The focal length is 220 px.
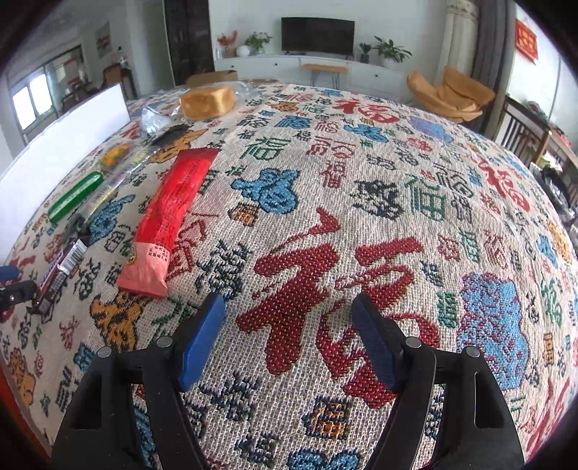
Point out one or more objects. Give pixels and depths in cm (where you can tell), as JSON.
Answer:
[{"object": "green sausage", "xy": [74, 199]}, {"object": "bread", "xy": [208, 101], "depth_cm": 27.0}, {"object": "red packet", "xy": [173, 213], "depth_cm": 13.8}]

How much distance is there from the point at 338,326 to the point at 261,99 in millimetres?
384

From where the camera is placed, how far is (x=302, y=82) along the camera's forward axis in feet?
7.020

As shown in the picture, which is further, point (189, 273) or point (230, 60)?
point (230, 60)

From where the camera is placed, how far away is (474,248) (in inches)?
5.57

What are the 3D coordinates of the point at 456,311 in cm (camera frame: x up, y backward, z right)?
(-4.7, -11.0, 11.3)

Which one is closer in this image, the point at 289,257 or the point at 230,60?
the point at 289,257

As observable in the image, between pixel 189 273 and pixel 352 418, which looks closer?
pixel 352 418

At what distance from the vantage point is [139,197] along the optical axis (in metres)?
0.182

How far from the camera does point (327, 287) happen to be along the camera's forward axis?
127mm

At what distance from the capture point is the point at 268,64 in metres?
2.070

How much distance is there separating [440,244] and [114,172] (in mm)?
334

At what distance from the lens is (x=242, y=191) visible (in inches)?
7.01

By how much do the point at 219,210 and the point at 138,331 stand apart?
105mm

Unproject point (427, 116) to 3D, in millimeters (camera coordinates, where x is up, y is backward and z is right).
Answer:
(261, -350, 300)

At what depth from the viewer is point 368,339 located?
85 mm

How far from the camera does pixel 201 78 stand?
2078 millimetres

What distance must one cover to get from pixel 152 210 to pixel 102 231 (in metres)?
0.087
